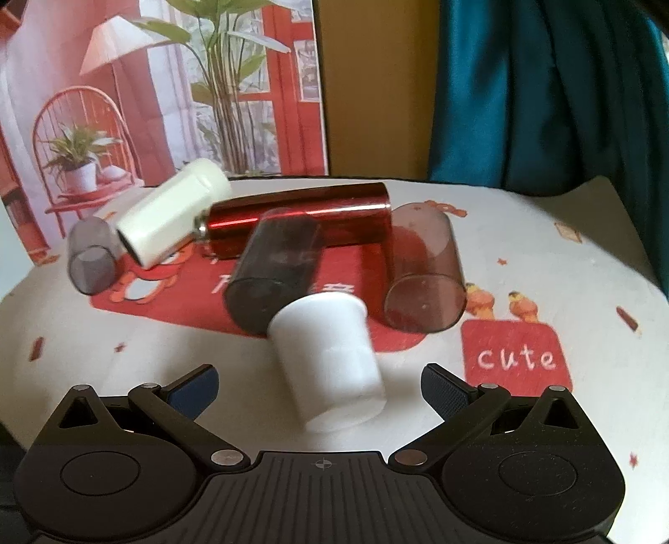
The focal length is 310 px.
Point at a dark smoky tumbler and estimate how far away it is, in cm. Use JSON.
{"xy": [274, 272], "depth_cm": 21.6}
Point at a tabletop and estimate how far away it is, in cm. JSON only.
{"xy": [565, 268], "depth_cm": 27.5}
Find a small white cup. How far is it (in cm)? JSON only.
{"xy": [330, 360], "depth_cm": 16.5}
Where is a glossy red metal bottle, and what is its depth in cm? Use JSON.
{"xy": [355, 217], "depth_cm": 29.6}
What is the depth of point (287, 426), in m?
0.189
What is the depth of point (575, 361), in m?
0.190
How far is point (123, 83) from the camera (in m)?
0.526
